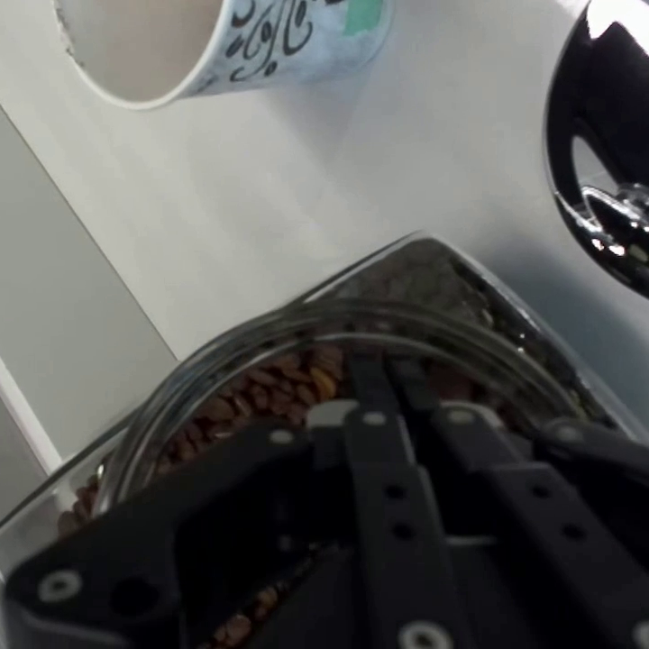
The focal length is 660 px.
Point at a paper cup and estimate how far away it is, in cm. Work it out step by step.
Pixel: (161, 50)
Edges: (69, 54), (374, 54)
Size in pixels = 374 − 69 = 305 px
Physical size ≈ 12.5 cm
Distance = focal length × physical size / size in pixels = 660 × 12.5 / 305 = 27.0 cm
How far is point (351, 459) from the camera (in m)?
0.110
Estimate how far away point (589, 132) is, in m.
0.227
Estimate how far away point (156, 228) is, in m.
0.407
